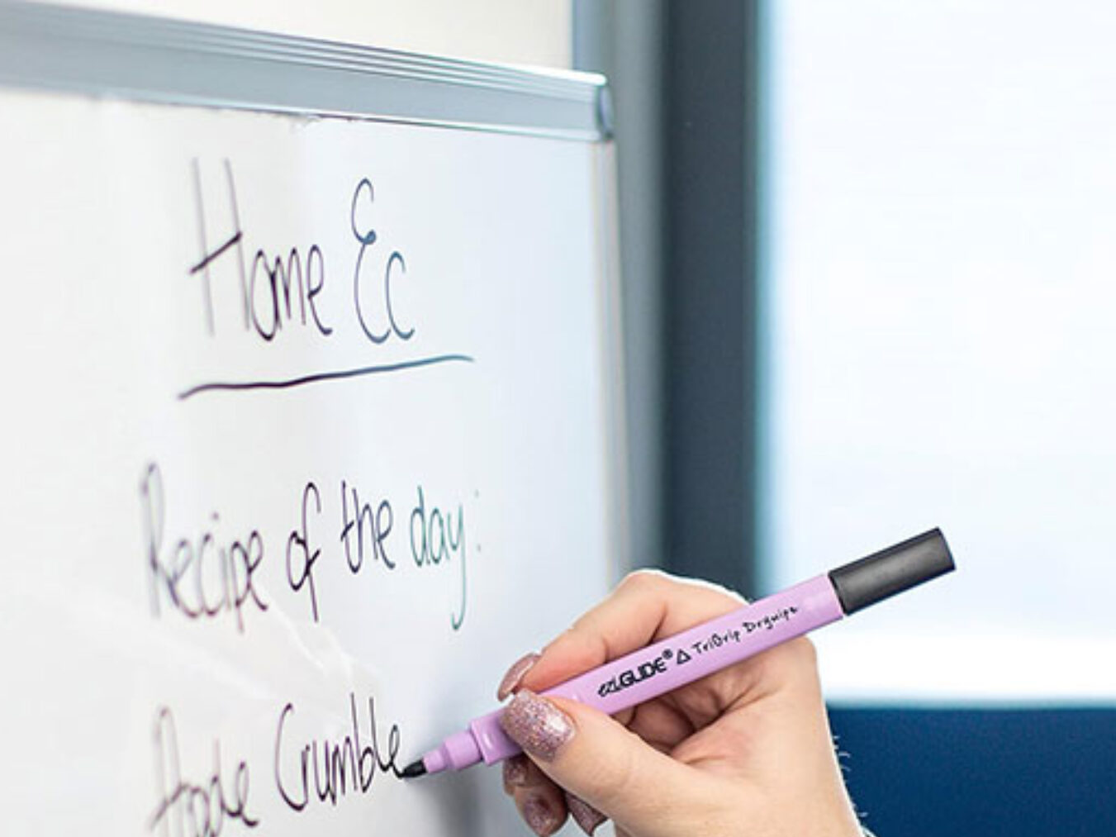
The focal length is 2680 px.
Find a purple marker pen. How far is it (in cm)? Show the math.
Position in the image: (714, 644)
Endpoints: (401, 772), (948, 546)
Span in pixels = sqrt((948 - 401)**2 + (772 - 546)**2) = 592 px
Real span ~ 12.7 cm
Distance from the camera = focal length * real span / span in pixels = 2680 * 12.7 / 592 = 57.5 cm
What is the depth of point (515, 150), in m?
0.61
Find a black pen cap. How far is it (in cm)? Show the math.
Position in the image: (891, 570)
Endpoints: (836, 593), (949, 546)
Span in pixels = sqrt((949 - 836)**2 + (593 - 546)**2) = 122 px
Real span ~ 2.6 cm
Distance from the camera = focal length * real span / span in pixels = 2680 * 2.6 / 122 = 57.1 cm
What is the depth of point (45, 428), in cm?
45.2
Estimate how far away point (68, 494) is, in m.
0.46
